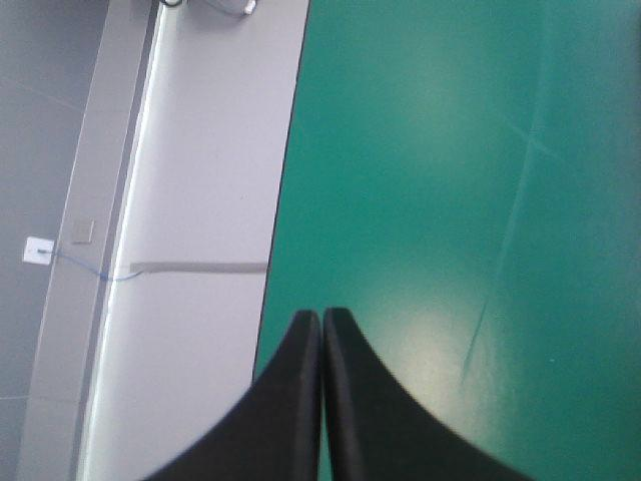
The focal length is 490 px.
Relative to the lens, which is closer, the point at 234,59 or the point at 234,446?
the point at 234,446

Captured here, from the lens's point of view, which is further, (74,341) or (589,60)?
(74,341)

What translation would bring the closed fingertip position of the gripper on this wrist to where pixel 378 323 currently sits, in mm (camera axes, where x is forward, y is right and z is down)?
(200, 38, 38)

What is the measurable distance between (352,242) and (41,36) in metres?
1.175

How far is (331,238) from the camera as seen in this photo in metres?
0.354

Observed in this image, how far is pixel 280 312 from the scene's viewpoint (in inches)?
14.29

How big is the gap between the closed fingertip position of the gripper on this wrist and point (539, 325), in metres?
0.191

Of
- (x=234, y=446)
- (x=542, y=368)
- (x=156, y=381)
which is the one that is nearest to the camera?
(x=234, y=446)

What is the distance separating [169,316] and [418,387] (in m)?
0.712

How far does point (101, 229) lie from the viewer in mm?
1118

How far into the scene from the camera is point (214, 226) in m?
0.919

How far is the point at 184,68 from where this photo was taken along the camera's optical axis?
3.573 feet

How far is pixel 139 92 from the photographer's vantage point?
3.830 ft

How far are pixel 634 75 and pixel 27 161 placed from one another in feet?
4.033

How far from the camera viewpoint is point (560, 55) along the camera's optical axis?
0.983 ft

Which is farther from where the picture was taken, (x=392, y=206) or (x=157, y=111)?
(x=157, y=111)

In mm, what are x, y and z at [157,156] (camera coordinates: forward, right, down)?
(1065, -340, -127)

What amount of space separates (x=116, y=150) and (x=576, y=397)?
1116mm

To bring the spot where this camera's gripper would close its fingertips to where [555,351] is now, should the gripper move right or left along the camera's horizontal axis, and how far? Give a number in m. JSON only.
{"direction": "right", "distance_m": 0.123}

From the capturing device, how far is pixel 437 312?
0.983ft

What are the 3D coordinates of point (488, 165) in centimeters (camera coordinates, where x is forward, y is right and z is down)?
(30.5, 10.5, -3.1)

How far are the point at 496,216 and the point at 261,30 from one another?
0.811 meters

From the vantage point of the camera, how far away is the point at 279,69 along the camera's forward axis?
3.061 ft

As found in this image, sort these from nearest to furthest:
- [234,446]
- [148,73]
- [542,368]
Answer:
[234,446]
[542,368]
[148,73]

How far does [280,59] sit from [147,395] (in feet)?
2.187

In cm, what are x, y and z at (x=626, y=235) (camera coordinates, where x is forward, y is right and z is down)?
(25.7, 15.9, 1.0)

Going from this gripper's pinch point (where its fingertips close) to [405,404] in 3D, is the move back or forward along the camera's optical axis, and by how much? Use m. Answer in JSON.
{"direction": "back", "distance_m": 0.043}
